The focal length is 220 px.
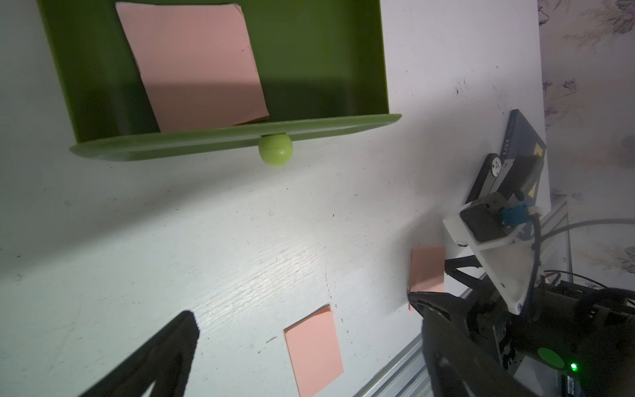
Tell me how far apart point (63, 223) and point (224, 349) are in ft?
0.455

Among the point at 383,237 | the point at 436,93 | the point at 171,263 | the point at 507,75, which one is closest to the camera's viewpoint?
the point at 171,263

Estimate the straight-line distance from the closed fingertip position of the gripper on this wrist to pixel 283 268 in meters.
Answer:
0.114

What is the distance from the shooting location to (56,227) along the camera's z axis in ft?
0.443

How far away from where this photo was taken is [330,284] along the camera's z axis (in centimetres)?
22.9

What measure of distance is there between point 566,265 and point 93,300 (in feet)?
2.842

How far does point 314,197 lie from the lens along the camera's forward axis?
0.705ft

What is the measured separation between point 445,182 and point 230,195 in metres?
0.282

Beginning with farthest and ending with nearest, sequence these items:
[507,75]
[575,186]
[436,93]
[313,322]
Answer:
[575,186], [507,75], [436,93], [313,322]

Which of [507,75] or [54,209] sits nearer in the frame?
[54,209]

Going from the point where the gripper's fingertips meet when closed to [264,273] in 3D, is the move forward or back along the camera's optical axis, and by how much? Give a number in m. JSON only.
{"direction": "forward", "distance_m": 0.101}

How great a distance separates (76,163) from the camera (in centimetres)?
13.7

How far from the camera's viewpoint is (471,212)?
0.713ft

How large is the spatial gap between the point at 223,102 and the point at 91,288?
0.476ft

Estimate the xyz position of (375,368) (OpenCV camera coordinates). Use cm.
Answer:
(7.4, 19.3, 26.6)

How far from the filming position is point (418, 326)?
0.978 feet

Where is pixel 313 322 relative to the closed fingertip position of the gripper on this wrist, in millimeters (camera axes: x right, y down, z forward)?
(-1, 68, 127)

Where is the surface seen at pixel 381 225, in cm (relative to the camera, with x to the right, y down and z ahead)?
(7.8, 3.2, 25.7)

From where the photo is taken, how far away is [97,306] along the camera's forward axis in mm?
146

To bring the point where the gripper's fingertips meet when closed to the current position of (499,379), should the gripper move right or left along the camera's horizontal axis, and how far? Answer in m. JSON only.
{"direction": "right", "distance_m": 0.053}

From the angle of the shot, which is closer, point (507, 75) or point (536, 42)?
point (507, 75)

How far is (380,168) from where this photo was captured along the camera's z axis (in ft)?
0.826

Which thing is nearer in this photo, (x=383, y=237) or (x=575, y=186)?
(x=383, y=237)

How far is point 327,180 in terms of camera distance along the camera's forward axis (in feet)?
0.724

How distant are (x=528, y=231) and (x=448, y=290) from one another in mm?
149

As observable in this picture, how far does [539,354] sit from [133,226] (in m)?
0.343

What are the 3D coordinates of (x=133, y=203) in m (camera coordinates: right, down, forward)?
(-0.123, 0.005, 0.152)
